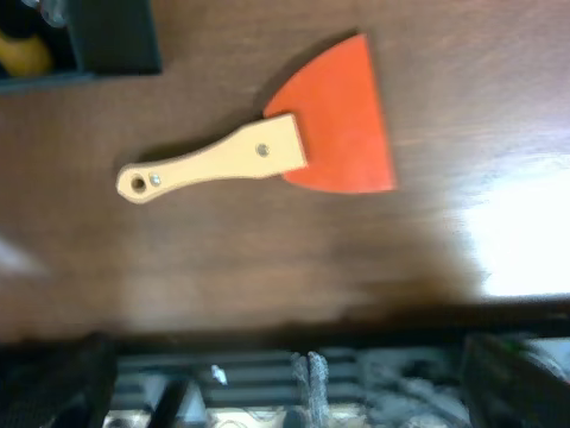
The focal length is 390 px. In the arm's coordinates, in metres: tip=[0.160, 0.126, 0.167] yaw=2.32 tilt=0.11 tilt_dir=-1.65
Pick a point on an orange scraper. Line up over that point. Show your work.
Orange scraper: pixel (318, 143)
Going straight down, the gripper lands at: (308, 177)
Error right in the picture ~ 0.006 m
Error up in the picture ~ 0.023 m
Picture right, in the arm's axes = (cos(yaw), sin(yaw)) = (cos(2.32), sin(2.32)) = (-0.681, 0.732)
Picture up, in the arm's axes = (-sin(yaw), cos(yaw)) = (-0.732, -0.681)
Move = error right * picture right + error up * picture up = 0.006 * (-0.681, 0.732) + 0.023 * (-0.732, -0.681) = (-0.021, -0.011) m
Goal = tip + move = (0.160, 0.126) + (-0.021, -0.011) = (0.139, 0.115) m
Distance to move = sqrt((-0.021)**2 + (-0.011)**2) = 0.024 m
Lined up already (within 0.02 m)? 0.024 >= 0.02, so no
